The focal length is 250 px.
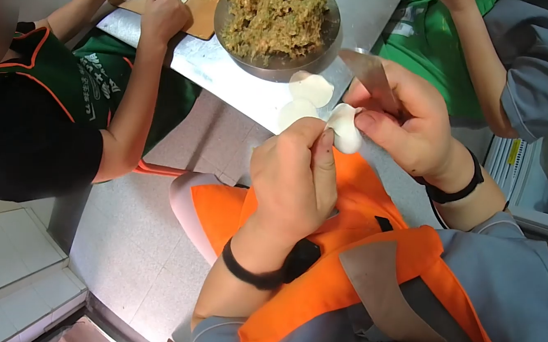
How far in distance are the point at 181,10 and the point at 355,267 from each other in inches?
19.40

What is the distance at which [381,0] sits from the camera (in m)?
0.42

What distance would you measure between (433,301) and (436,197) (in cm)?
13.7

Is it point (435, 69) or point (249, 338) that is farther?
point (435, 69)

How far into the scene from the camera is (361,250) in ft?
0.84

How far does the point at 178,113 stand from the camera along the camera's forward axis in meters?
0.65

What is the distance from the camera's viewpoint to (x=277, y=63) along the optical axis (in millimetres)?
433

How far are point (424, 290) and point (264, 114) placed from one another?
369 mm

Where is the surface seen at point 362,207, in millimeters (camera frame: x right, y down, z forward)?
(164, 67, 446)

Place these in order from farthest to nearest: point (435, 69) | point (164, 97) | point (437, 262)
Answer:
point (164, 97), point (435, 69), point (437, 262)

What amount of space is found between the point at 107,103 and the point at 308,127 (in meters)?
0.49

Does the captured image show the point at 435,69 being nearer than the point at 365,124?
No

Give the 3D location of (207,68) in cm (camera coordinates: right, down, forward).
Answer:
(-12.3, -19.7, 44.2)

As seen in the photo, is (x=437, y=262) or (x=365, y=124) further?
(x=437, y=262)

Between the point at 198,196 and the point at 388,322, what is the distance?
1.706 ft

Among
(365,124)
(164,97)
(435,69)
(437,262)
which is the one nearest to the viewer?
(365,124)

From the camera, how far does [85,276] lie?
1155mm

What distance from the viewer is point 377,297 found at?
0.599ft

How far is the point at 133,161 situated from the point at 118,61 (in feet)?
0.91

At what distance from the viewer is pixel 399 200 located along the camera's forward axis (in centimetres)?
105.3

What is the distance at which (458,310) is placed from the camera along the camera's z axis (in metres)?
0.15

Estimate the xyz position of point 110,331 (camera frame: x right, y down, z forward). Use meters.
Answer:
(-1.032, 1.048, 1.129)

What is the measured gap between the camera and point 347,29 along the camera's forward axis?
429 millimetres
